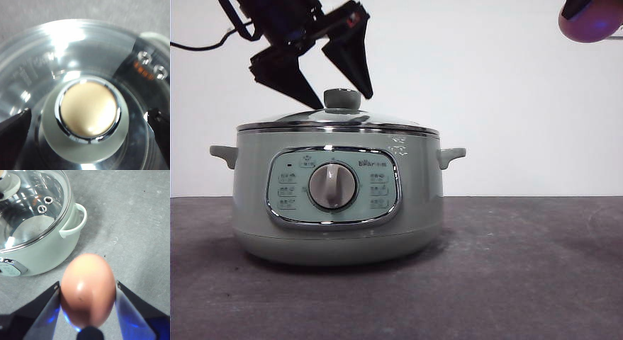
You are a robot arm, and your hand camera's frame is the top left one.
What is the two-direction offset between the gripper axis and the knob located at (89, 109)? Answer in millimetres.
1 mm left and 11 mm up, then it's aligned.

